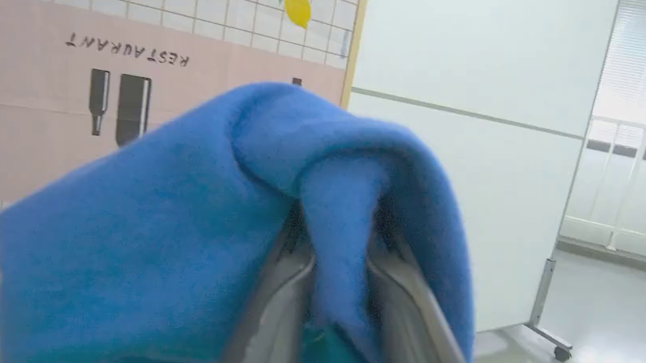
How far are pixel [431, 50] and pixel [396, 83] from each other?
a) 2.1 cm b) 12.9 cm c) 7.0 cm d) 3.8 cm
b
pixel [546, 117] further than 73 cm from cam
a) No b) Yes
b
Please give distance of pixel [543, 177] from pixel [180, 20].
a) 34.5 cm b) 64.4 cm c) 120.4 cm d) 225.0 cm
c
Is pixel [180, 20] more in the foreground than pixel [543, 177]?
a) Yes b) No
a
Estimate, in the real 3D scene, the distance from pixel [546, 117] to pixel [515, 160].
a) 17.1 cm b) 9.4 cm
a
